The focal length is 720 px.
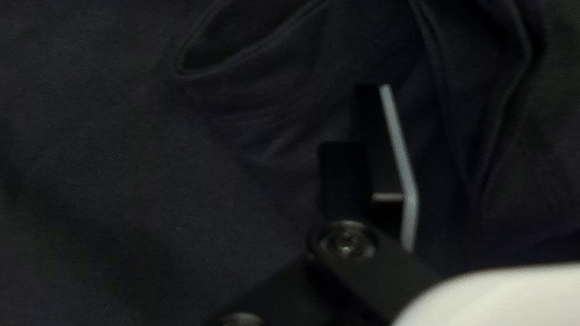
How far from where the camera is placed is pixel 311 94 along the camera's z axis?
0.703ft

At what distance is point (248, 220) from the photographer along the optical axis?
0.756ft

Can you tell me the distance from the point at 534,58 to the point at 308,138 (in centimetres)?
6.9

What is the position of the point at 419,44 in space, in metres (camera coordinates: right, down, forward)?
(0.039, -0.035, 0.213)

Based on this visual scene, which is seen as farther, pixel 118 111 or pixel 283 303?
pixel 118 111

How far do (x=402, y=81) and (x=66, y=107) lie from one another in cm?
10.0

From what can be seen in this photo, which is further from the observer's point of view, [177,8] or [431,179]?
[431,179]

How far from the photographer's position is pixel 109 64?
0.20 meters

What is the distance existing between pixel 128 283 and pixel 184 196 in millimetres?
33

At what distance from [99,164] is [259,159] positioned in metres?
0.05

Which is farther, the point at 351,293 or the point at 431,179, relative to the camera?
the point at 431,179

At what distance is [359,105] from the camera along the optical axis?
136 millimetres

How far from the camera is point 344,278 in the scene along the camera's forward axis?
101 millimetres

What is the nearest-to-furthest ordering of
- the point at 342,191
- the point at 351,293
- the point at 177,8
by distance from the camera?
1. the point at 351,293
2. the point at 342,191
3. the point at 177,8

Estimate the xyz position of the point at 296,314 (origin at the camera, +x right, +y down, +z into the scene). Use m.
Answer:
(0.001, 0.021, 0.103)

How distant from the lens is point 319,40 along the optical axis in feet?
0.67

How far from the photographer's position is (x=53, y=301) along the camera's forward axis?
0.22m

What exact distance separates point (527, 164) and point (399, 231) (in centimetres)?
11.1

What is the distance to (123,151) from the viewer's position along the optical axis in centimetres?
21.1

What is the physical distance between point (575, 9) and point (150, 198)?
13.8cm

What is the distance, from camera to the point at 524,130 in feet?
0.69

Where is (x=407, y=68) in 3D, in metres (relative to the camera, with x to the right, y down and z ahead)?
(0.036, -0.029, 0.218)

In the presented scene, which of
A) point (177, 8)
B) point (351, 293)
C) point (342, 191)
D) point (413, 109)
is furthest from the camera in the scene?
point (413, 109)
